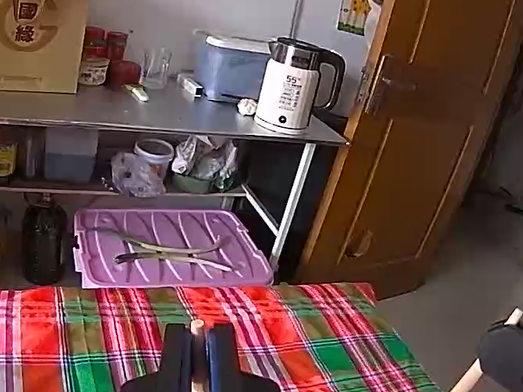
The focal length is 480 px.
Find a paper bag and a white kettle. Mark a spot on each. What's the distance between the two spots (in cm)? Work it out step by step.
Paper bag: at (23, 42), depth ≈ 107.5 cm
White kettle: at (292, 70), depth ≈ 116.4 cm
Difference across the image ≈ 67.3 cm
Depth difference = 116.4 - 107.5 = 8.9 cm
Distance = √(difference across the image² + depth difference²) = √(67.3² + 8.9²) = 67.9 cm
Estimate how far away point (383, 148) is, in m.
1.417
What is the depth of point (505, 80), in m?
1.555
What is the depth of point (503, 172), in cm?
319.6
